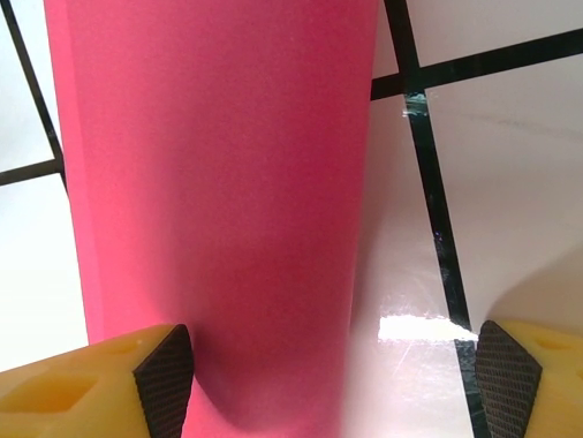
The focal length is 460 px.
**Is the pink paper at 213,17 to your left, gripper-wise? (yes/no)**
Yes.

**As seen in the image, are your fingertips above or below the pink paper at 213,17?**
Below.

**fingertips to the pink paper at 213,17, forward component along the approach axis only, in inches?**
Roughly 0.9 in.

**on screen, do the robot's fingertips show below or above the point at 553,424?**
Above.

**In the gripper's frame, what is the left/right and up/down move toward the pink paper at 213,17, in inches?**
0.9 in left, 2.4 in up.

